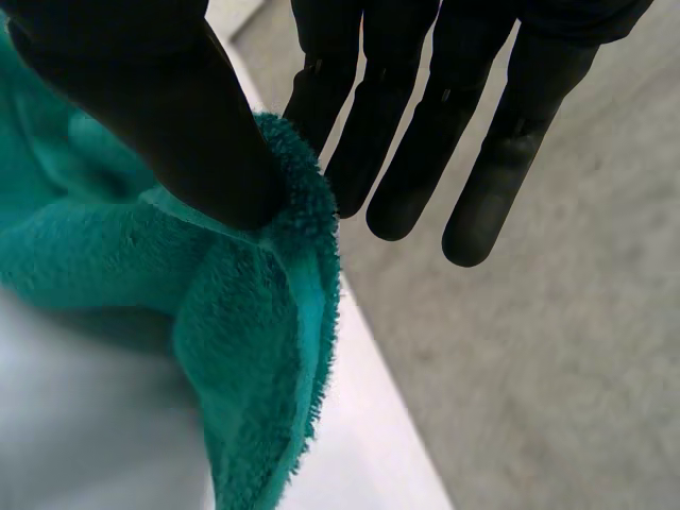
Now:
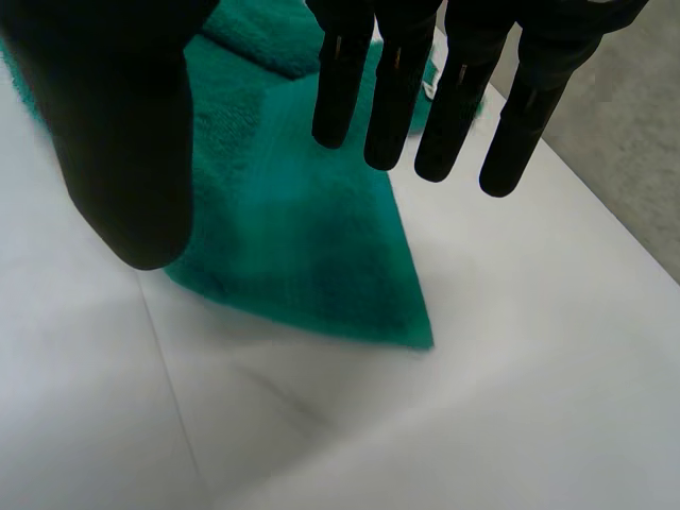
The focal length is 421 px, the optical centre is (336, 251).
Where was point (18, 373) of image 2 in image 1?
out of view
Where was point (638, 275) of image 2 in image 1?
[376, 405]
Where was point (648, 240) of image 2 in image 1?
[395, 371]
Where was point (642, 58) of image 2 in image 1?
[411, 248]
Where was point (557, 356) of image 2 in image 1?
[289, 494]
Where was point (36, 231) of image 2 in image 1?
out of view
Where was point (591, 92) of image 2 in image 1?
[381, 258]
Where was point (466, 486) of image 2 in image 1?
out of view
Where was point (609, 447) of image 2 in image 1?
out of view
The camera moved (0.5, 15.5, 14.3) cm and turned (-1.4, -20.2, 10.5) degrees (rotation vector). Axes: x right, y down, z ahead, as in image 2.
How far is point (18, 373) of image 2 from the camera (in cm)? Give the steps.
Same point in image 1: out of view, so can't triangulate
Depth by eye ≈ 11.7 cm
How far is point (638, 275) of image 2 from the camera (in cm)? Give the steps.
Same point in image 1: (376, 405)
Lens distortion: small
Corrected for the turn = (376, 405) rotated by (1.4, 20.2, -10.5) degrees = (567, 385)
Parallax in y = 385 - 275 = 110 px
Pixels from centre = 385 - 251 = 134 px
Depth = (focal length · move down - pixels from centre · move ahead) / parallax = (421 · 15.5 - 134 · 14.3) / 110 = (6525.5 - 1916.2) / 110 = 4609.3 / 110 = 41.9 cm
